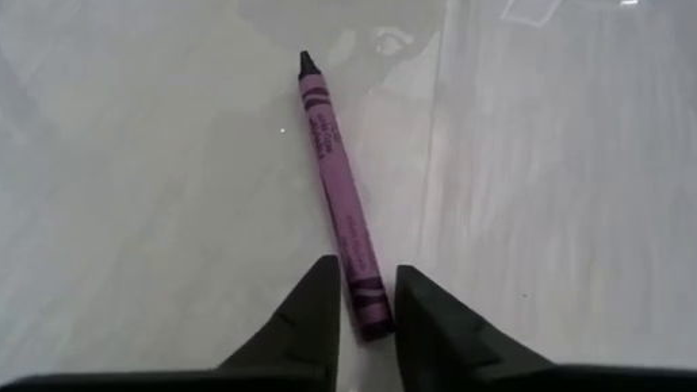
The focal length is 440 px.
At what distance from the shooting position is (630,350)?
0.11 m

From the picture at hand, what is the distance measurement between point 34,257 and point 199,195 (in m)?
0.04

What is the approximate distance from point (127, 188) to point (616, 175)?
13.5cm

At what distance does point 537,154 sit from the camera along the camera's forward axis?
0.424 ft

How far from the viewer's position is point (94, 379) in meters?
0.03

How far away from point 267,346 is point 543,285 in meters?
0.08

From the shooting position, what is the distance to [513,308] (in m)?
0.11

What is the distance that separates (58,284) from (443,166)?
0.10 m

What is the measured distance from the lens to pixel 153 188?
0.11 meters

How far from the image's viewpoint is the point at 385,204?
11.6 centimetres

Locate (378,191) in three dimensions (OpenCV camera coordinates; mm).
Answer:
(8, -1, 118)

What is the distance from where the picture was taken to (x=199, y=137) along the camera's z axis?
0.12 m

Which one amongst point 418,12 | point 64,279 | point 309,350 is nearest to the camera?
point 309,350

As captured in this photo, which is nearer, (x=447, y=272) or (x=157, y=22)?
(x=447, y=272)

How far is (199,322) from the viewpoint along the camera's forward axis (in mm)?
97

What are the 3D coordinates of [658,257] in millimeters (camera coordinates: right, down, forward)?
(82, 16, 119)

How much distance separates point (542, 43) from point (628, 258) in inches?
2.93

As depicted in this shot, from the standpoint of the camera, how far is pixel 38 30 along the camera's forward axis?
126mm

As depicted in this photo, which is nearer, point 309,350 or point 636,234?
point 309,350

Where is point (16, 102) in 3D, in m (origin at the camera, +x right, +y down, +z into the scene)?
(-0.091, -0.026, 0.115)

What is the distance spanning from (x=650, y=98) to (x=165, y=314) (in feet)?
0.51

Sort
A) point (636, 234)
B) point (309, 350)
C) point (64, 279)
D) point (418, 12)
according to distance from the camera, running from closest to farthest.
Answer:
point (309, 350) → point (64, 279) → point (636, 234) → point (418, 12)

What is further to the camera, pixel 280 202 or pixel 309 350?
pixel 280 202
